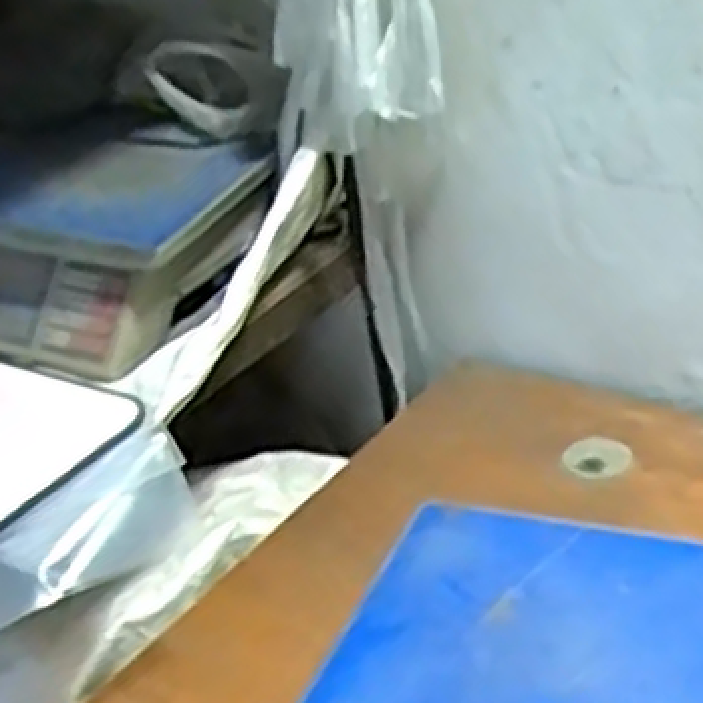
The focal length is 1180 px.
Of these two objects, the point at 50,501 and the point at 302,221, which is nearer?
the point at 50,501

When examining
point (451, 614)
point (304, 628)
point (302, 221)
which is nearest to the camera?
point (451, 614)

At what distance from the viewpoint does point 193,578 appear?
3.204 feet

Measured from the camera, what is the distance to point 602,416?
1.048 meters

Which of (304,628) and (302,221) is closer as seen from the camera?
(304,628)

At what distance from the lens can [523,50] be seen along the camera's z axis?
38.19 inches

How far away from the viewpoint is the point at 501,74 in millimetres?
1001

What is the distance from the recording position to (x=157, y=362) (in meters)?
0.911

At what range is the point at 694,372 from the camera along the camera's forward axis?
1.039 m

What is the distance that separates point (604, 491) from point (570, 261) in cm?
23.2

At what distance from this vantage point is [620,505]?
3.078 feet

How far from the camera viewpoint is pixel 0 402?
911mm

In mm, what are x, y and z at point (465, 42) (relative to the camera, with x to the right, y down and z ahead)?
(98, -264, 997)

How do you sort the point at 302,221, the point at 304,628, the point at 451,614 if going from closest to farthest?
the point at 451,614
the point at 304,628
the point at 302,221

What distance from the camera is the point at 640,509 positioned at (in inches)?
36.15

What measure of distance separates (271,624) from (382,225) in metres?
0.371

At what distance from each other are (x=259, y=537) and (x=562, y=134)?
43.3 centimetres

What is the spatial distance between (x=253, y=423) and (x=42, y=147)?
0.395 meters

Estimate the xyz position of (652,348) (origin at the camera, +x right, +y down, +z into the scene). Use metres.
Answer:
(0.275, -0.002, 1.057)

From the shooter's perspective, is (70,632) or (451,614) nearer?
(451,614)

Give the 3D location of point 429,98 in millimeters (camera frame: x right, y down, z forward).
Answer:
(65, -209, 967)

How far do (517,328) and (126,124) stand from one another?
0.414m

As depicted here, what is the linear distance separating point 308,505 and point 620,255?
35.3 centimetres
